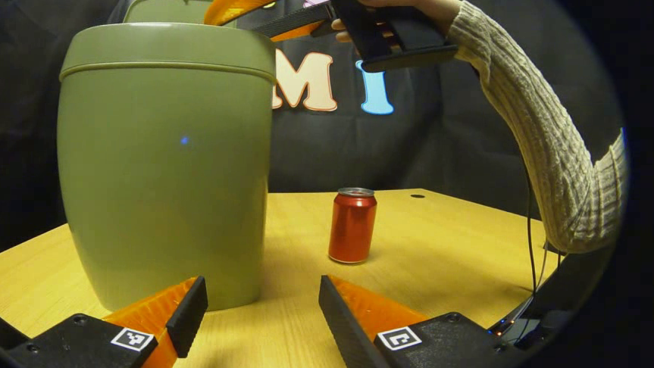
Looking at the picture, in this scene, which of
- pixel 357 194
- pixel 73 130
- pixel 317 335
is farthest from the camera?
pixel 357 194

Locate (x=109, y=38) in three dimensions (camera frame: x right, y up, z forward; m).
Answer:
(-0.147, 0.124, 0.085)

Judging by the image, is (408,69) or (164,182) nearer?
(164,182)

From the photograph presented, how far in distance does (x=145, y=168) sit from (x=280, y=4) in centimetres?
105.4

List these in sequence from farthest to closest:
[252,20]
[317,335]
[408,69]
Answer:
[408,69], [252,20], [317,335]

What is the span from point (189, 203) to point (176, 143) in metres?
0.05

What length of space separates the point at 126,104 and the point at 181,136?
0.161 ft

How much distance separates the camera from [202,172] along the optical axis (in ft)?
0.49

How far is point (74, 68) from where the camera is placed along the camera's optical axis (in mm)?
75

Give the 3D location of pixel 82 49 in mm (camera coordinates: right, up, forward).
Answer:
(-166, 114, 74)

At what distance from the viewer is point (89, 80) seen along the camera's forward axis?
0.280ft

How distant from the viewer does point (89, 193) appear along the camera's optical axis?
0.342ft

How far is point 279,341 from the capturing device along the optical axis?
15.9 centimetres

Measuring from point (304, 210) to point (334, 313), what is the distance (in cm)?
49.8

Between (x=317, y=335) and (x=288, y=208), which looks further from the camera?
(x=288, y=208)

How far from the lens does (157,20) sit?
0.19 m

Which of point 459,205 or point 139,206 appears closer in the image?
point 139,206

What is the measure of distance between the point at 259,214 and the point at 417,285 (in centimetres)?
21.9

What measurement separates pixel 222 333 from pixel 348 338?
5.38 inches

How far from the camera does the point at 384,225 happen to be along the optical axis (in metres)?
0.51

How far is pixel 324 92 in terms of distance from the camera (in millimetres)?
862

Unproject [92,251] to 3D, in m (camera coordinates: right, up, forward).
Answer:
(-0.174, -0.066, 0.111)

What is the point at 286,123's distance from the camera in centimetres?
82.0
